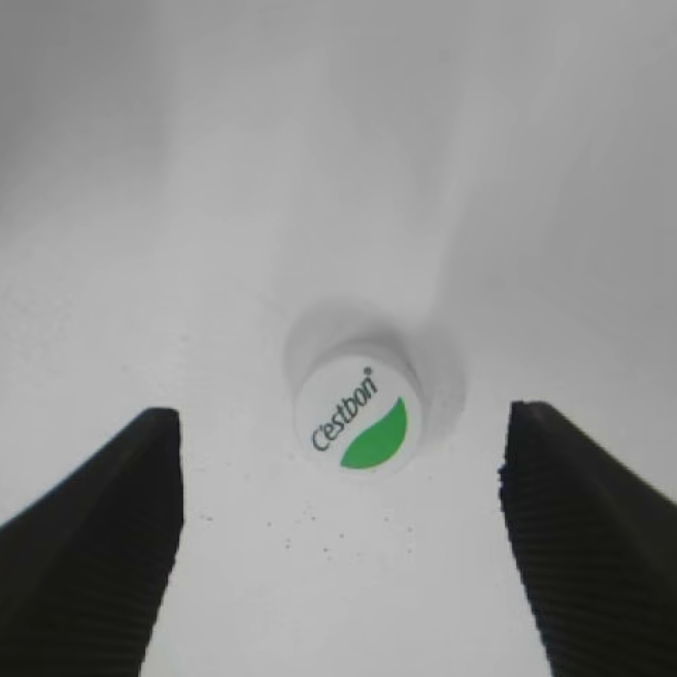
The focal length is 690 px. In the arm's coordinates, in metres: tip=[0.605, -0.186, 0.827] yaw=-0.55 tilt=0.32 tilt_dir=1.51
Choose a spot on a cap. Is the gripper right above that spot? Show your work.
Cap: at (360, 411)
Going straight down, the gripper lands at: (364, 407)
Gap right in the image ≈ 0.000 m
Gap up in the image ≈ -0.001 m
Image right, in the arm's axes = (cos(yaw), sin(yaw)) = (cos(-0.55), sin(-0.55)) = (0.853, -0.523)
Image up, in the arm's axes = (-sin(yaw), cos(yaw)) = (0.523, 0.853)
Move = gap right × image right + gap up × image up = 0.000 × (0.853, -0.523) + (-0.001) × (0.523, 0.853) = (-0.001, -0.001) m
Target = tip + move = (0.605, -0.186) + (-0.001, -0.001) = (0.604, -0.187) m
Length of the move = √((-0.001)² + (-0.001)²) = 0.001 m
Lined up (within 0.02 m)? 0.001 < 0.02, so yes
